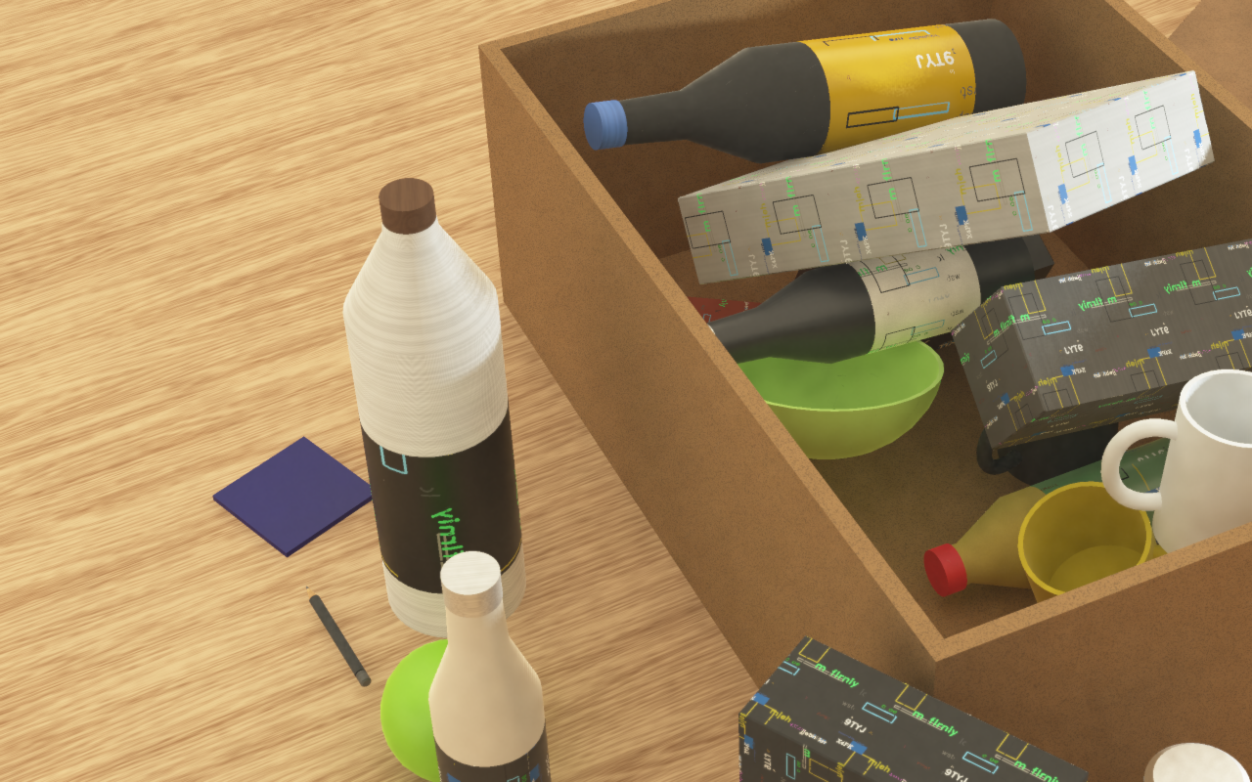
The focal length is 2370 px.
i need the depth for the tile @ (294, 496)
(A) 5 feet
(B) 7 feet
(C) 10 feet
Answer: A
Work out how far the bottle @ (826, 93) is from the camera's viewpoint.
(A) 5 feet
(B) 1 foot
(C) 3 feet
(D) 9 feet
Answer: A
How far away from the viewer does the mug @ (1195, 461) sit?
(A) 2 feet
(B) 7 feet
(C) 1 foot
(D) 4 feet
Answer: D
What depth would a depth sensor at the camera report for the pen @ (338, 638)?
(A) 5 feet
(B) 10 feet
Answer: A
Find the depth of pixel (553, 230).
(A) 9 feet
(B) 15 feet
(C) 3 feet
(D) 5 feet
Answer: D
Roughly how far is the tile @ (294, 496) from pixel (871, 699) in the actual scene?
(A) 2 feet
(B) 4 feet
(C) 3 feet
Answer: A
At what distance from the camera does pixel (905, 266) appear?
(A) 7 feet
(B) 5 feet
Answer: B
